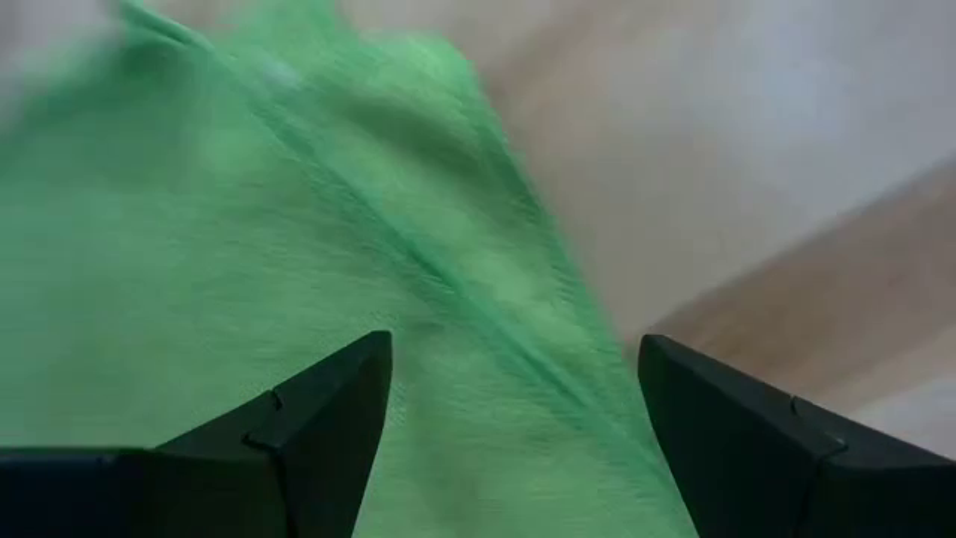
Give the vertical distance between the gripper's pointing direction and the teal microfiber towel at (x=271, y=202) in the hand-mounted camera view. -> Target offset 2.9 cm up.
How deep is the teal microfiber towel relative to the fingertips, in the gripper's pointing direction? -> 3.4 cm more.
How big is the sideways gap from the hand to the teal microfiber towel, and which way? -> For the teal microfiber towel: 6.8 cm to the left.
